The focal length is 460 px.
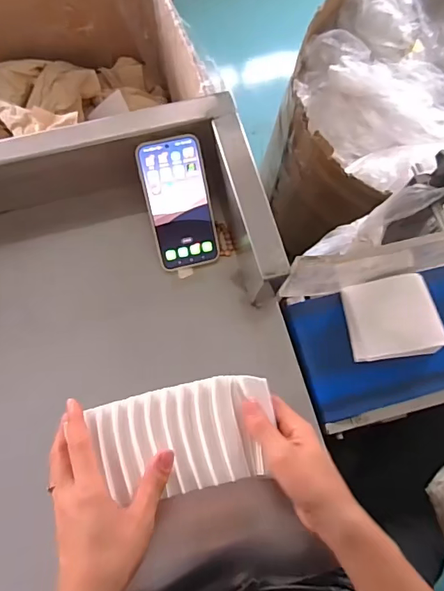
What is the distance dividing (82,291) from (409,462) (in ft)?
1.63

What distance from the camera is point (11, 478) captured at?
509 millimetres

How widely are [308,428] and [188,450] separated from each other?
117 millimetres

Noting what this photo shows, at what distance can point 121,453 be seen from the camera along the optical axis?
0.43 metres

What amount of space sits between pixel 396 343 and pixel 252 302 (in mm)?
171

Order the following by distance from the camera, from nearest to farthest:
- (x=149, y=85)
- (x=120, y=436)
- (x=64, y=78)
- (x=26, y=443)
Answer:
(x=120, y=436) → (x=26, y=443) → (x=64, y=78) → (x=149, y=85)

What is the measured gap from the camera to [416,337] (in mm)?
533

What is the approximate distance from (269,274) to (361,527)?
0.24 m

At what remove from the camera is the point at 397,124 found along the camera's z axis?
101.0 cm

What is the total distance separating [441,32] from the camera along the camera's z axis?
3.628 ft

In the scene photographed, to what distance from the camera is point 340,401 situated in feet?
1.78

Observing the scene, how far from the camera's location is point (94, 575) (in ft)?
1.15

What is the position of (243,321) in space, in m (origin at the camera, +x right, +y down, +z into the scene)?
(0.026, 0.031, 0.565)

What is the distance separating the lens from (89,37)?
0.91m

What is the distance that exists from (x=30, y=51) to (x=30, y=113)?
0.600 ft

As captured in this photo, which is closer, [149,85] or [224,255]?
[224,255]

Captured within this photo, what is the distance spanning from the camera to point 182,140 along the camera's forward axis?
528mm

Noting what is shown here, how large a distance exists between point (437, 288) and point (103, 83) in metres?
0.83

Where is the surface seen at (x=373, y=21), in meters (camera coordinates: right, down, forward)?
(0.336, -0.613, 1.031)

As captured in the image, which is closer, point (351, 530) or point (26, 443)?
point (351, 530)

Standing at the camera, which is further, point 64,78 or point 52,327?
point 64,78

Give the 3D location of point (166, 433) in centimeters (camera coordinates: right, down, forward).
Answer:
(-5.3, 13.1, 43.7)

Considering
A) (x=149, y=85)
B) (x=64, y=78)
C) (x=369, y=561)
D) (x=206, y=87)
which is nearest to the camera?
(x=369, y=561)
